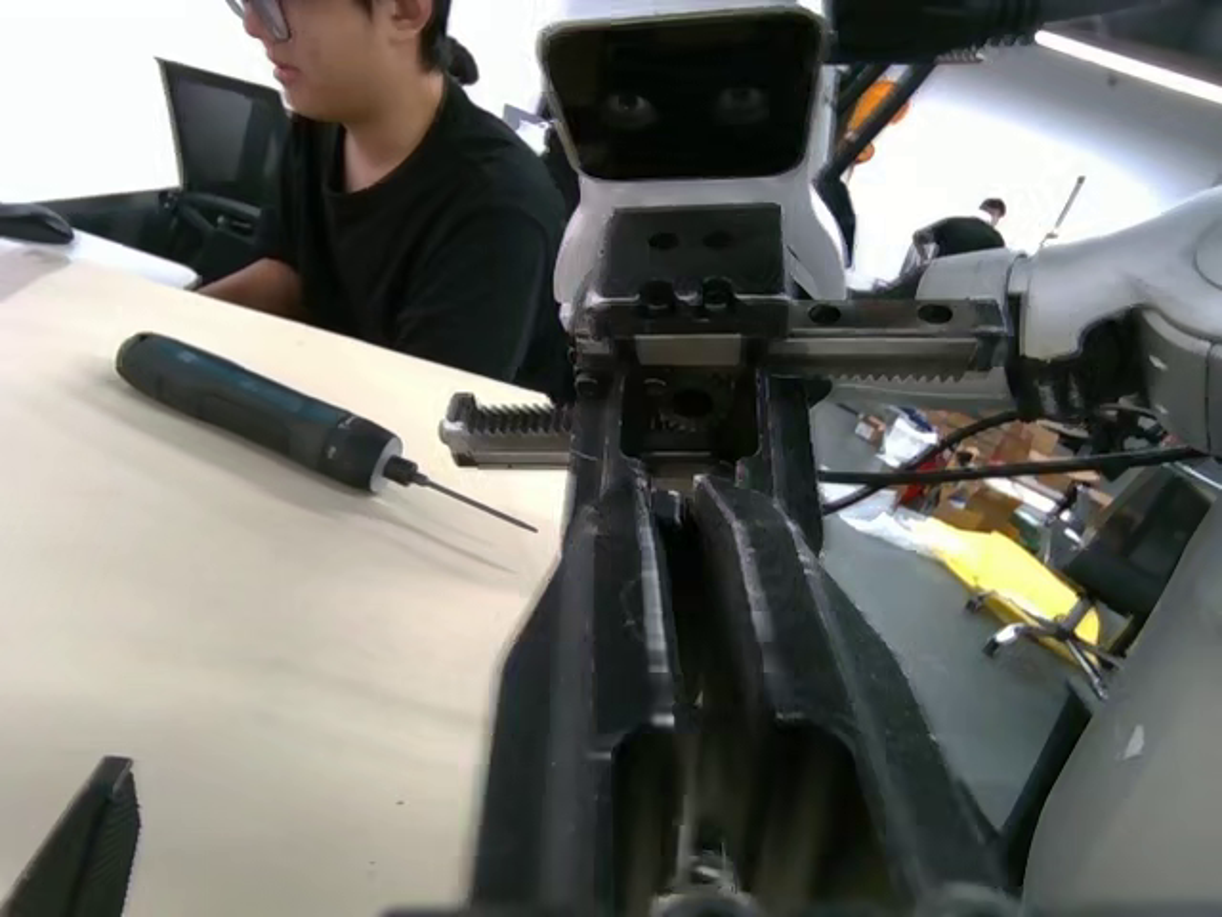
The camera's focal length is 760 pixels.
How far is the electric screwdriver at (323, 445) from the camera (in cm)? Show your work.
Real span ≈ 3.9 cm
Edges: (313, 470), (339, 408)
Span in the image = sqrt((339 - 313)^2 + (470 - 408)^2) = 67 px
Distance = focal length * real span / span in the image = 760 * 3.9 / 67 = 44.2 cm
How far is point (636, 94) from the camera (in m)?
0.125
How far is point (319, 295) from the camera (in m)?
0.984
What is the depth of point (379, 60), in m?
0.780
